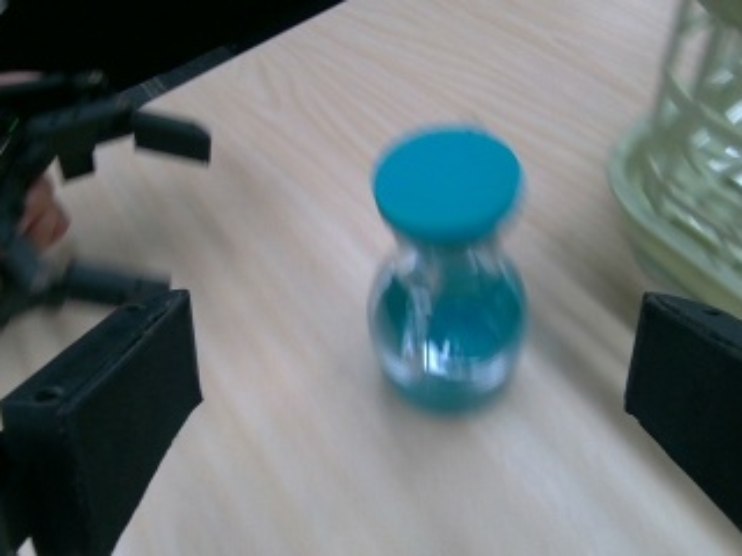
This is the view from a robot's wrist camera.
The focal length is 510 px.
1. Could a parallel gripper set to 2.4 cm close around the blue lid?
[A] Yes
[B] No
[B]
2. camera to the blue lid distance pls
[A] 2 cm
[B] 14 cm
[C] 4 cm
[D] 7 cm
[B]
